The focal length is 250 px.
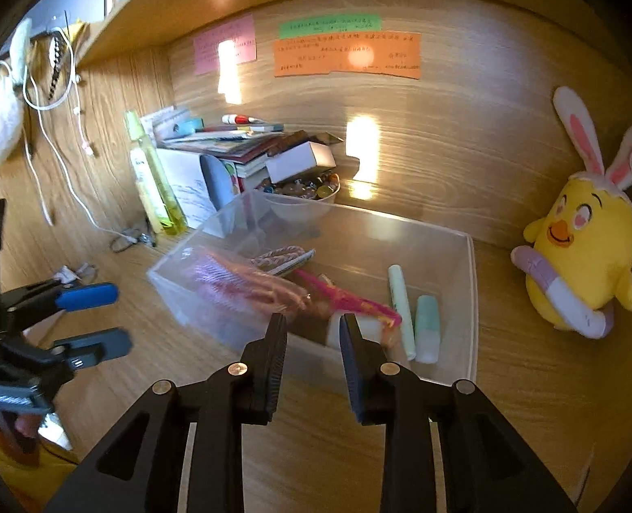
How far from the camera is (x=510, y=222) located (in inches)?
10.93

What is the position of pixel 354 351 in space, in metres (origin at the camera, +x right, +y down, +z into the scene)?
(0.015, 0.036, 0.089)

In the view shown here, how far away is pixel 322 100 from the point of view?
305 mm

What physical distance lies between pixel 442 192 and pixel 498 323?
0.19m

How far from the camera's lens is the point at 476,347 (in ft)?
0.41

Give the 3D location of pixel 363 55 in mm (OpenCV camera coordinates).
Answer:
(61, -254, 239)

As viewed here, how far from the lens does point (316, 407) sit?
6.74 inches

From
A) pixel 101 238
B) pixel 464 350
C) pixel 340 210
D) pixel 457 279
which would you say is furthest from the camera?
pixel 101 238

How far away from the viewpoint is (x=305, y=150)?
0.29m

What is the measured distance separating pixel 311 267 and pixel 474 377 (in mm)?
211

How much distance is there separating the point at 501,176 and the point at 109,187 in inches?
24.67

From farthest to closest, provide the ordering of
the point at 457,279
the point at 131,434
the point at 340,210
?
1. the point at 340,210
2. the point at 457,279
3. the point at 131,434

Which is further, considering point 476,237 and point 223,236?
point 476,237

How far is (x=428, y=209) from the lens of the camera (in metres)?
0.33

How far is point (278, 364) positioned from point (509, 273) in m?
0.33

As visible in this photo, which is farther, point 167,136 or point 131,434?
point 167,136

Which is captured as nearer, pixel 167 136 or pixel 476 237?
pixel 476 237

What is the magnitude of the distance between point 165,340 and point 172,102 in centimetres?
46.8

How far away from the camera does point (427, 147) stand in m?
0.28

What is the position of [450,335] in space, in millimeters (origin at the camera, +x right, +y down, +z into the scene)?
(109, 64, 176)

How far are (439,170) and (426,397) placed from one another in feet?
1.01

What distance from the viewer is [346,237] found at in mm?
274

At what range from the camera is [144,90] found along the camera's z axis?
0.32m
